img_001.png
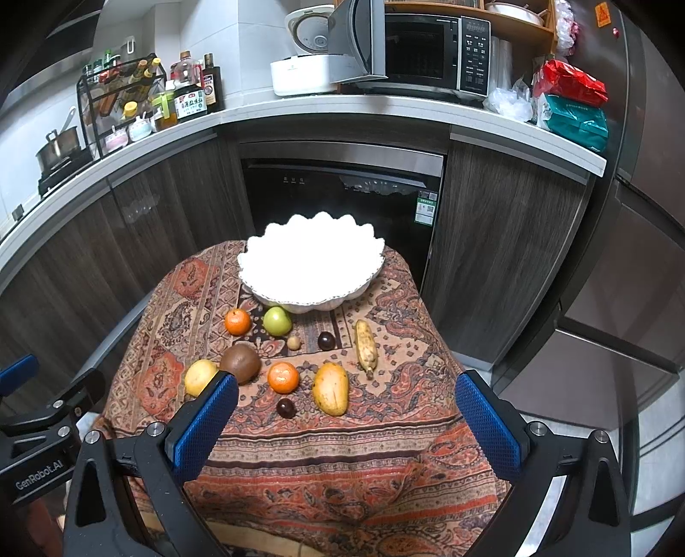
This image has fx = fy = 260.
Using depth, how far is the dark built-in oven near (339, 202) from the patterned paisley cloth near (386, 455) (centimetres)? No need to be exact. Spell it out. fifty-nine centimetres
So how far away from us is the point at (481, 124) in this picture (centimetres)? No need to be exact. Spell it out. thirty-six centimetres
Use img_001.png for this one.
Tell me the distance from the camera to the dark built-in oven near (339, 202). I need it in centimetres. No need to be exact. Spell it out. sixty-seven centimetres
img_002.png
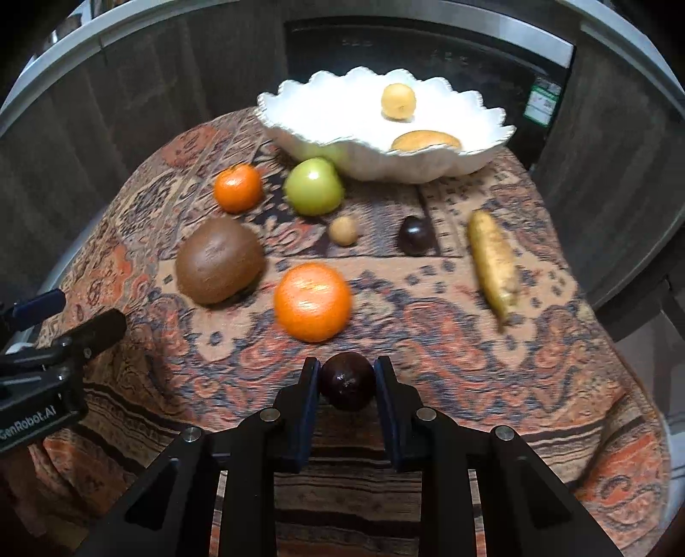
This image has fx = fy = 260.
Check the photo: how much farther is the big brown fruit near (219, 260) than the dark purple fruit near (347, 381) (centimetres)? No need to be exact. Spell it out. four centimetres
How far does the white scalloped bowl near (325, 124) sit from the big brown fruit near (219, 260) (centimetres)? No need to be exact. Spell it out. twenty-five centimetres
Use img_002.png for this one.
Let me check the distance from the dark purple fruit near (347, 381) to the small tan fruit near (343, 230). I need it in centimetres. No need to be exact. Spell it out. twelve centimetres
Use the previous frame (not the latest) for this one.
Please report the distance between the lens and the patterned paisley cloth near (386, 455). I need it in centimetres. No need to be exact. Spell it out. twenty-nine centimetres
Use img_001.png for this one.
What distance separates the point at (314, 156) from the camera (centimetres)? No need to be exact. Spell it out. sixty centimetres
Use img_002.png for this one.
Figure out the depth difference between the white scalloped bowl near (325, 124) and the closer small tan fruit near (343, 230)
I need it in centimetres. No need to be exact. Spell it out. ten centimetres
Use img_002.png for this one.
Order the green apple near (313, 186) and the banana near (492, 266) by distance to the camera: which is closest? the banana
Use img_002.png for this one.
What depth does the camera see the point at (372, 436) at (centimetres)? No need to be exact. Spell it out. twelve centimetres
